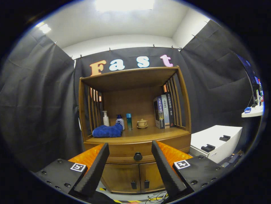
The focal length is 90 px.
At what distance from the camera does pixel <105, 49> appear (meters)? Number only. 1.451
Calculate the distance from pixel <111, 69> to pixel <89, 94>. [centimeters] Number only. 96.3
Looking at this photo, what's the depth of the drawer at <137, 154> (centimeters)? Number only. 34.2
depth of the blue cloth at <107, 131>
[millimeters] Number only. 479
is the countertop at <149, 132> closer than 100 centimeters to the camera yep
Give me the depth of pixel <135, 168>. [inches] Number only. 13.8
